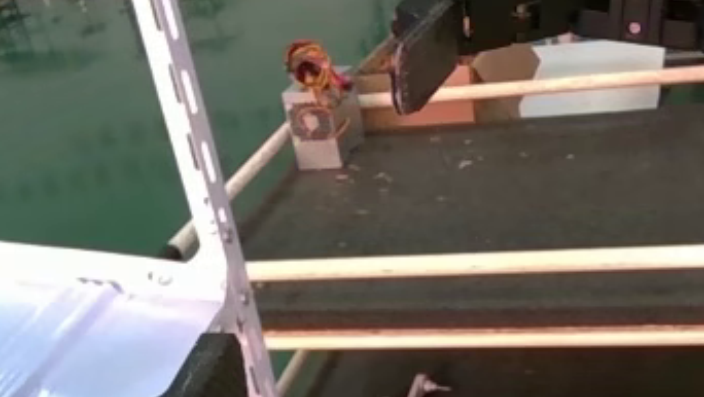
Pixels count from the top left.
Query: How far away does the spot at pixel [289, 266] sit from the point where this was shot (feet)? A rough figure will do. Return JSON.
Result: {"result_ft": 4}
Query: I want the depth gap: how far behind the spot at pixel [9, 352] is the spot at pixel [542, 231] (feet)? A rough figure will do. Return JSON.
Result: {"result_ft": 2}
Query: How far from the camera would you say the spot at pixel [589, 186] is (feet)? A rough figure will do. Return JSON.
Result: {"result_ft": 5}
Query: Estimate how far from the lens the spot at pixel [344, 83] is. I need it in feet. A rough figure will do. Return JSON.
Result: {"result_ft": 6}
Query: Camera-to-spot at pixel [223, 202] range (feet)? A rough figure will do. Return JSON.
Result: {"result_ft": 2}
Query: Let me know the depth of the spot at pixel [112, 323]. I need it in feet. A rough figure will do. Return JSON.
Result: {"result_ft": 2}
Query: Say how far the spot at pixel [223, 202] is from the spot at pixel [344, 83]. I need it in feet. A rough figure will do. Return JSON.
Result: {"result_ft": 4}
